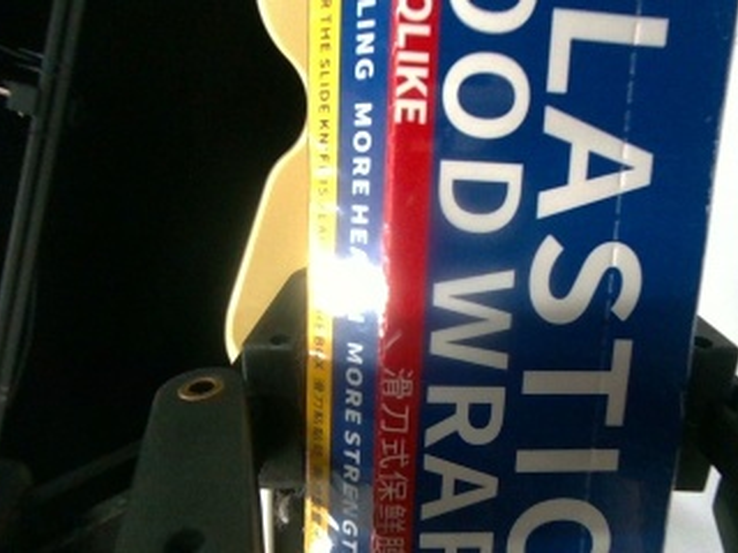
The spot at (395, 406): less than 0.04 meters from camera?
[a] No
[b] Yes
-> [a]
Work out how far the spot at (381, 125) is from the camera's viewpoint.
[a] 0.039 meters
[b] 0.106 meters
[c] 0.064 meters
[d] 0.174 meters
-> [c]
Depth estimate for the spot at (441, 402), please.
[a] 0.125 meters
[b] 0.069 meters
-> [b]
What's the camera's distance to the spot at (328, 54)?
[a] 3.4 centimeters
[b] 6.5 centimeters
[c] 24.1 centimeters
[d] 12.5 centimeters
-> [b]
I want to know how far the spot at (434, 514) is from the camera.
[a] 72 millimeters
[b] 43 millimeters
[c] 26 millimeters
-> [a]
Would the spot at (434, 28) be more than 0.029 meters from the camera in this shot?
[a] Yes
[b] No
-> [a]
